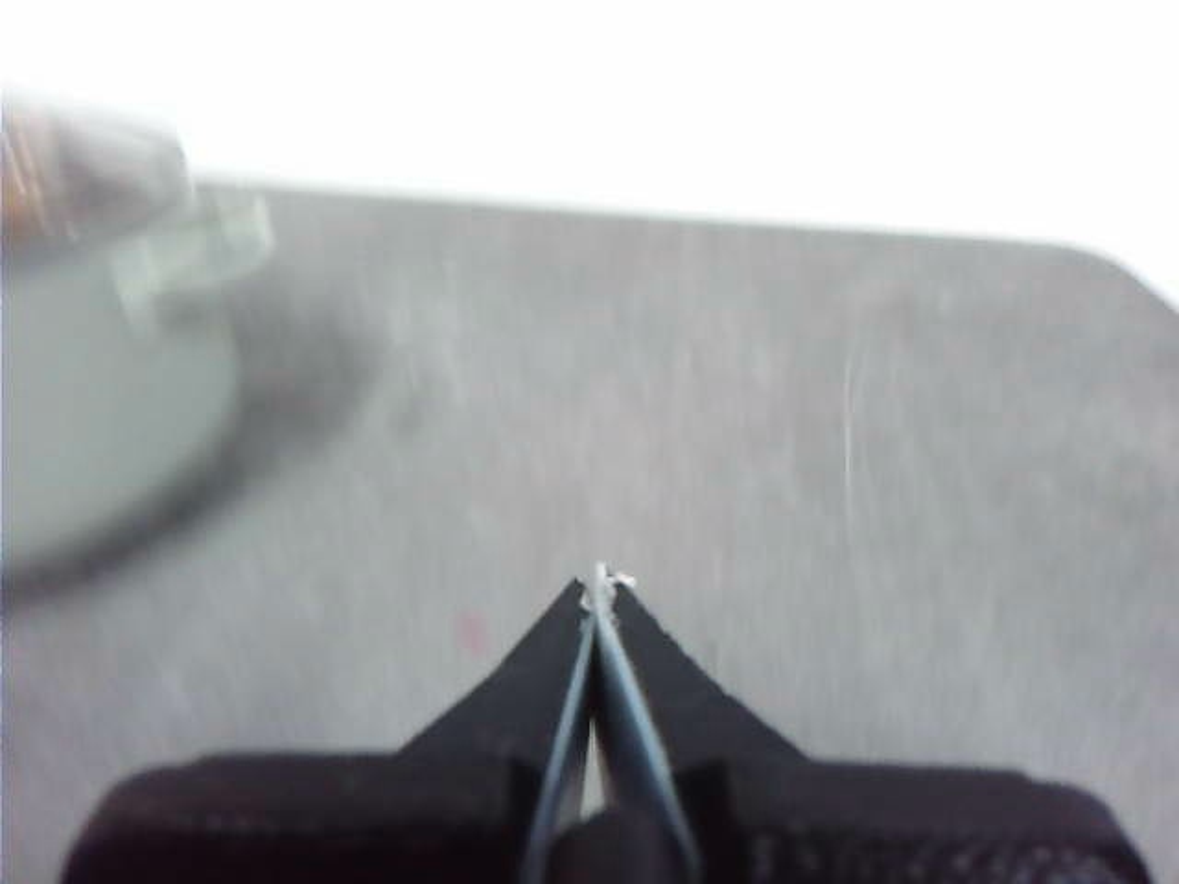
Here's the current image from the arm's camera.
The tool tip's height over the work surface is 13.4 cm.
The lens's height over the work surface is 23.0 cm.
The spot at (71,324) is 9.9 cm above the work surface.
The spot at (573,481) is 0.0 cm above the work surface.
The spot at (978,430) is 0.0 cm above the work surface.
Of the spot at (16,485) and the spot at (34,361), the spot at (34,361) is higher.
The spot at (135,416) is 5.6 cm above the work surface.
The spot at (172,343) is 7.7 cm above the work surface.
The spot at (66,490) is 4.1 cm above the work surface.
